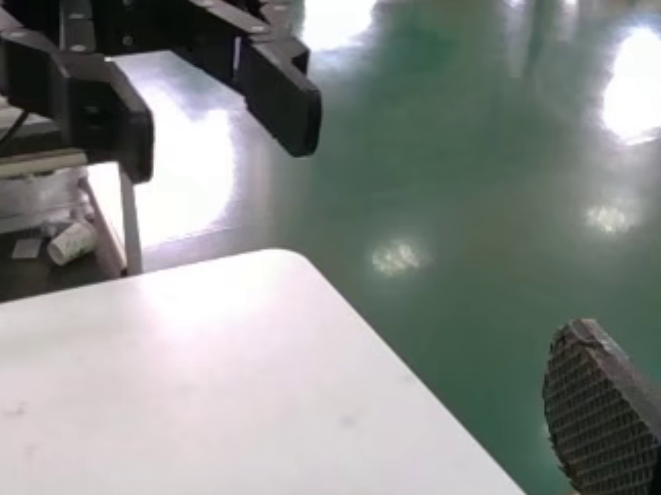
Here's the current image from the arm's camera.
* **viewer distance to the desk located at 205,416:** 941 mm.
* **the point at 41,15 depth:** 325 mm.
* **the point at 15,160 camera range:** 1373 mm.
* **the point at 160,11 to the desk located at 205,416 dist:** 669 mm.
* **the point at 31,348 distance from lens:** 1028 mm.
* **farthest of the point at 1,473 and the point at 346,397:** The point at 346,397.
